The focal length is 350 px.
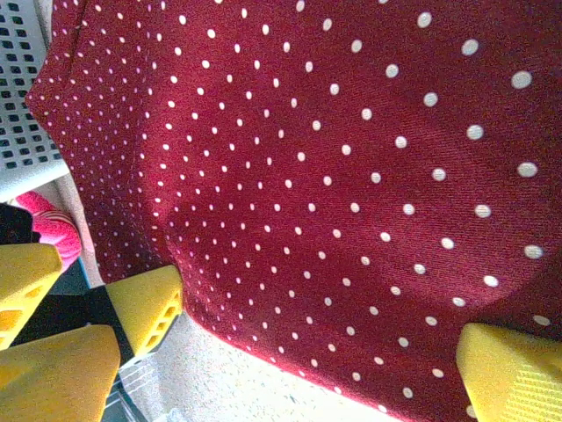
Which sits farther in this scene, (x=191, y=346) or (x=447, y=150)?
(x=191, y=346)

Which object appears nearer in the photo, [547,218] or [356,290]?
[547,218]

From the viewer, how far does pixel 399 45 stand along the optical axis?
0.082 meters

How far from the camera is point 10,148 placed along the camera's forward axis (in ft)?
1.036

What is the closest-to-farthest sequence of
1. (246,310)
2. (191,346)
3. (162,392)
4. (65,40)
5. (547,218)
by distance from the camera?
(547,218)
(246,310)
(65,40)
(191,346)
(162,392)

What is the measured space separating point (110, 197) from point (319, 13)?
216mm

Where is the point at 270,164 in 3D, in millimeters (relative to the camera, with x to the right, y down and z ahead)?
(-4, -19, 131)

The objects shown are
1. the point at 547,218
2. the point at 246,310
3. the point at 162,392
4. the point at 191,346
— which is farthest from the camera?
the point at 162,392

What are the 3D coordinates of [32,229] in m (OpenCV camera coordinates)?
(-0.173, 0.011, 0.235)

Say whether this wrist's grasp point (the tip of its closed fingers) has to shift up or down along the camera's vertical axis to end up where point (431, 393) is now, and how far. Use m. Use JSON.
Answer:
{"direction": "down", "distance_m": 0.021}

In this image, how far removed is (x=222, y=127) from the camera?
14.5cm

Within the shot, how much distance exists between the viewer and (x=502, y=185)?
77mm

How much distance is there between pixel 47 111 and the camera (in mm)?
275

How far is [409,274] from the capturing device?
100mm

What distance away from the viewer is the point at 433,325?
0.101 meters

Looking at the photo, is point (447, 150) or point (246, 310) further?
point (246, 310)

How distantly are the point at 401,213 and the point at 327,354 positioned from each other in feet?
0.230

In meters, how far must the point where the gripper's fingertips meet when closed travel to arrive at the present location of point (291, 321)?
0.056

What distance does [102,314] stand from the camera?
23.6 cm

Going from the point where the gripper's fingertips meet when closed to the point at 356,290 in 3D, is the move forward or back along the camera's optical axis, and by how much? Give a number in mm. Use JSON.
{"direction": "forward", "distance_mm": 25}

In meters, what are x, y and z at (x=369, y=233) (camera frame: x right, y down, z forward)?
(0.027, 0.006, 0.106)

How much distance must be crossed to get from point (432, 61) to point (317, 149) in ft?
0.138

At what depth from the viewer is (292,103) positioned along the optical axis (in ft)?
0.370

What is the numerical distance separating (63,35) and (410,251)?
252 mm

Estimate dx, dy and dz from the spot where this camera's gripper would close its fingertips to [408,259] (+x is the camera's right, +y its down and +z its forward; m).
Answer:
(0.035, -0.022, 0.006)

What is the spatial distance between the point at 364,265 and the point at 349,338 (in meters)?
0.033

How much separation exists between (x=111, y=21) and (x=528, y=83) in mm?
199
